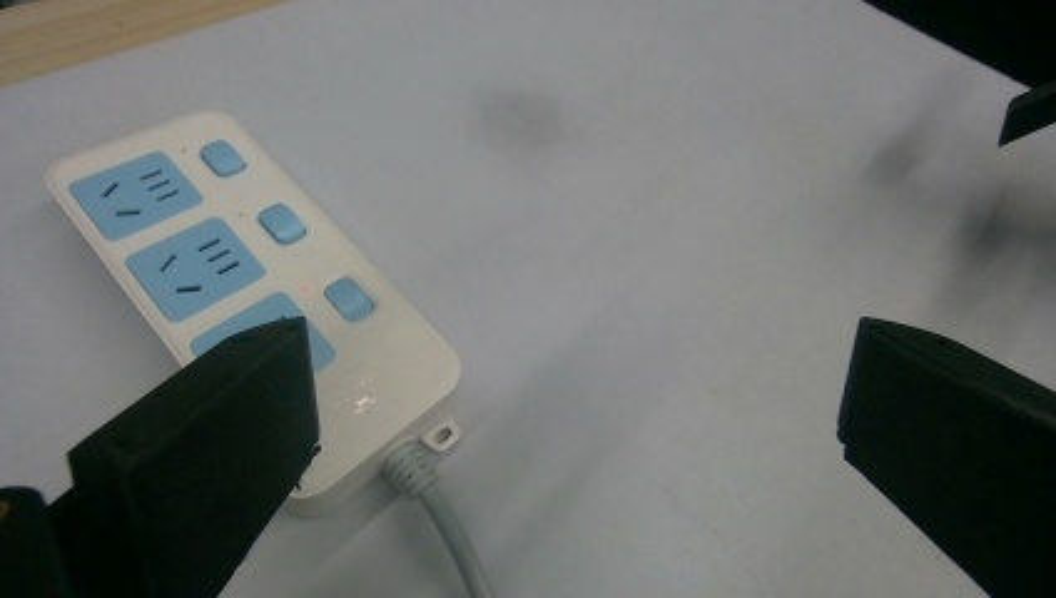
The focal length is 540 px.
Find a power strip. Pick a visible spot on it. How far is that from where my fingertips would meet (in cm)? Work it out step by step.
Where the fingertips would meet: pixel (574, 335), depth ≈ 11.4 cm
Power strip: pixel (230, 257), depth ≈ 19.2 cm
Forward = object depth - fingertip depth = 19.2 - 11.4 = 7.8 cm
Right of the fingertips ≈ -11.6 cm
Down from the fingertips ≈ -2.2 cm
Distance = sqrt(forward^2 + right^2 + down^2) = sqrt(7.8^2 + (-11.6)^2 + (-2.2)^2) = 14.2 cm
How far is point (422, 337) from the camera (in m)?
0.192
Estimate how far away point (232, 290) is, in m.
0.186
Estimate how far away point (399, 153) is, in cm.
27.7
